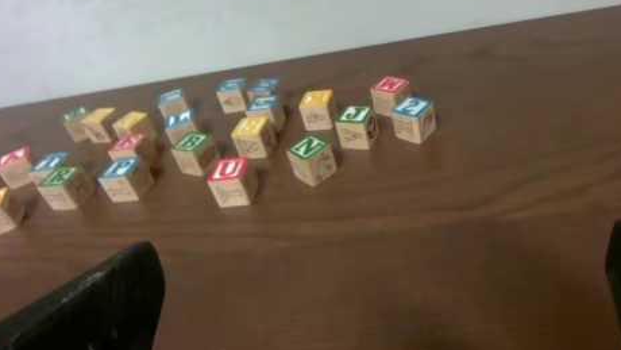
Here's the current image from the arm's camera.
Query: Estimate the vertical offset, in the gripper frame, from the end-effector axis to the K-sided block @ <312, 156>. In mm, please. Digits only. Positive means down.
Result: 117
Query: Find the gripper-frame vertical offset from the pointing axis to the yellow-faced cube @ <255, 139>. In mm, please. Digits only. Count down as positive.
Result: 129
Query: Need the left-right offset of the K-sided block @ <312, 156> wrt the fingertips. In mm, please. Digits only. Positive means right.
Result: -52
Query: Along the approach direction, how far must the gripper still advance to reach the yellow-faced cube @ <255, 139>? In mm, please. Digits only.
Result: 299
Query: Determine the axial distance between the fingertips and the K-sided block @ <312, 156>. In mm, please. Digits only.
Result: 250
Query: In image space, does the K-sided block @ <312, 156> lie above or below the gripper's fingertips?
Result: above
